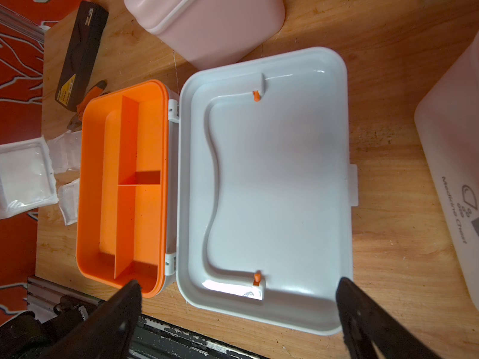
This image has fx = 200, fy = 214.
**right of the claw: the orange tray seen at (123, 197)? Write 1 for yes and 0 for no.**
0

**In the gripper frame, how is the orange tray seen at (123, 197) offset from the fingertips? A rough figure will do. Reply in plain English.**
Shift 0.15 metres to the left, 0.05 metres down and 0.15 metres forward.

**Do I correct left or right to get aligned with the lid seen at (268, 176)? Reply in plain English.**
The lid seen at (268, 176)? right.

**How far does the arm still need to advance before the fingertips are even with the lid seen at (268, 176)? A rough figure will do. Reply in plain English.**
I'd say 0.12 metres.

